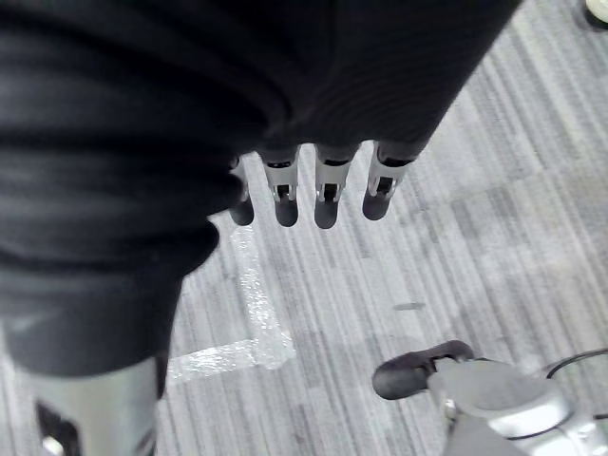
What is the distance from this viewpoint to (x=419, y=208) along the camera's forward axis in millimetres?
613

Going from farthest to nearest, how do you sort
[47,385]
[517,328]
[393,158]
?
[517,328]
[393,158]
[47,385]

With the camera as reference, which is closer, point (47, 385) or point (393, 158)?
point (47, 385)

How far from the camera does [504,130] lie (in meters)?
0.608

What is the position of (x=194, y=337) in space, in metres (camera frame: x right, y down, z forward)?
(-0.208, 0.206, 0.651)

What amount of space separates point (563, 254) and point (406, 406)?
41.5 centimetres

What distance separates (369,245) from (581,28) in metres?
0.642

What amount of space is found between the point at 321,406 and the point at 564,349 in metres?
0.462

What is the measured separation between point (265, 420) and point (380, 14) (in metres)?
0.685

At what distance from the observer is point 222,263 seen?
65.7 centimetres

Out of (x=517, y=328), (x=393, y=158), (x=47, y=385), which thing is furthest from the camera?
(x=517, y=328)

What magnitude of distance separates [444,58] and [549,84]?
30.92 inches

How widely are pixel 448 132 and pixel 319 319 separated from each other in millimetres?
474

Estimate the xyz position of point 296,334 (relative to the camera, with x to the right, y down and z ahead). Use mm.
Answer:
(15, 190, 615)

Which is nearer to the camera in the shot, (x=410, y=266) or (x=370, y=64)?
(x=370, y=64)

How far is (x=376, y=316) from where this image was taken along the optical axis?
1.960ft

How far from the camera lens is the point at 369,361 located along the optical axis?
1.935 ft

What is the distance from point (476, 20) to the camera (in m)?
0.061

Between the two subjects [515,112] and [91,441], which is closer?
[91,441]

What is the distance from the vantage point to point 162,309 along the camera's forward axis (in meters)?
0.070

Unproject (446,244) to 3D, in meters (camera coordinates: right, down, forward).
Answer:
(0.313, 0.003, 0.597)

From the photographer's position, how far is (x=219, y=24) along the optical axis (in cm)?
4.4

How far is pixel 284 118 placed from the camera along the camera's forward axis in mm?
71
